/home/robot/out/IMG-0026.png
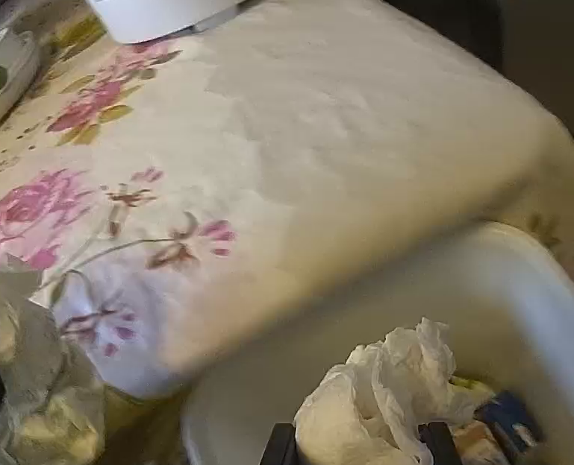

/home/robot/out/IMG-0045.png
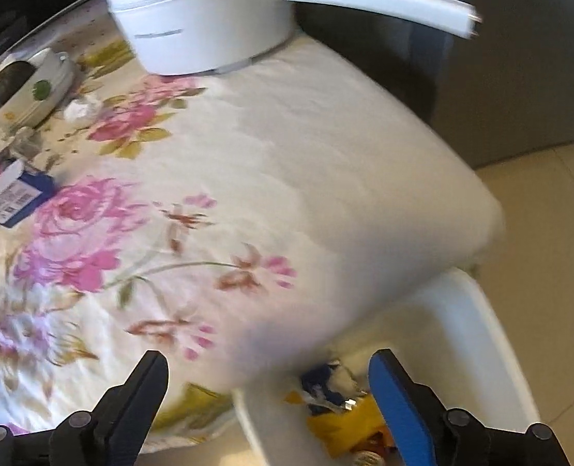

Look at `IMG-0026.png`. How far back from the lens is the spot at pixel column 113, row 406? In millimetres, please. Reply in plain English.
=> About 203 millimeters from the camera.
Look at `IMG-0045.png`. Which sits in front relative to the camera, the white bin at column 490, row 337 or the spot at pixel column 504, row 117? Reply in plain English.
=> Should be the white bin at column 490, row 337.
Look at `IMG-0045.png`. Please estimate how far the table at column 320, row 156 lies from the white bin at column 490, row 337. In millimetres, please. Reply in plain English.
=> I'd say 211 millimeters.
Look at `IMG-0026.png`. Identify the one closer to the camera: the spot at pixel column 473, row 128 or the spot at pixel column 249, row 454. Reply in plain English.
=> The spot at pixel column 473, row 128, by the look of it.
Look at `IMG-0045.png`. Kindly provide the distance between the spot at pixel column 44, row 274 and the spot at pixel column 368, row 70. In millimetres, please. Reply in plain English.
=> Just about 555 millimeters.
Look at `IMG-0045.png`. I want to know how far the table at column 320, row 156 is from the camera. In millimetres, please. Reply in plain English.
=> Its depth is about 256 millimeters.
